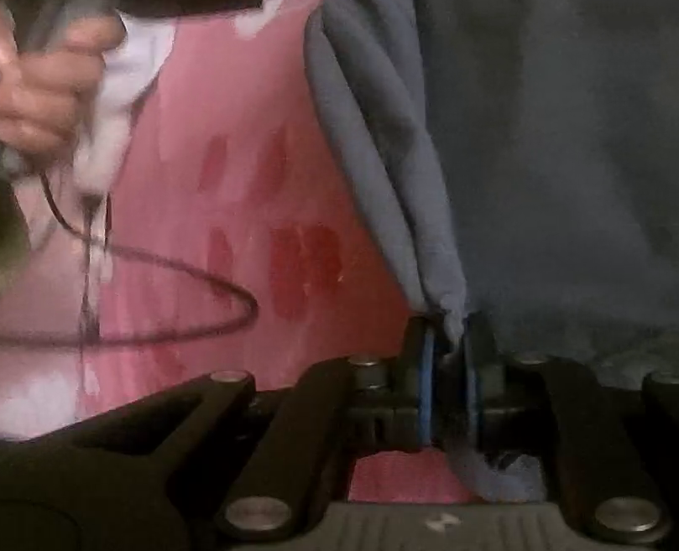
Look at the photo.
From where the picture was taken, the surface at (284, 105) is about 37.8 cm away.
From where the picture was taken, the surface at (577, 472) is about 6.3 cm away.
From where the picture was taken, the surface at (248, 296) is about 36.6 cm away.
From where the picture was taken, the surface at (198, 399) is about 8.7 cm away.
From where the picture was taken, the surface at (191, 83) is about 53.8 cm away.
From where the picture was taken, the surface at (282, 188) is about 35.8 cm away.
